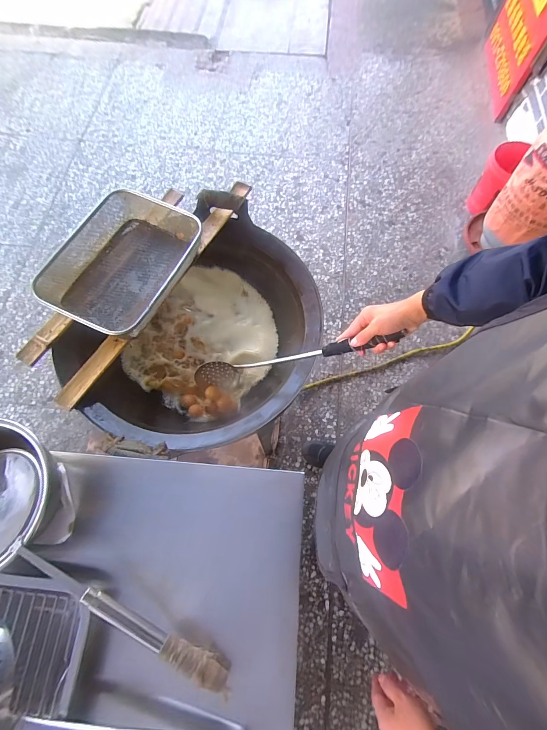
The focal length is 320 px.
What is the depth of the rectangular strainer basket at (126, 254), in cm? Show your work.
Opposite edges: (165, 202), (74, 321)
Real span ≈ 34.3 cm
Span in pixels = √((165 − 74)² + (321 − 202)²) = 150 px
Distance from the camera = focal length × real span / span in pixels = 320 × 34.3 / 150 = 73.2 cm
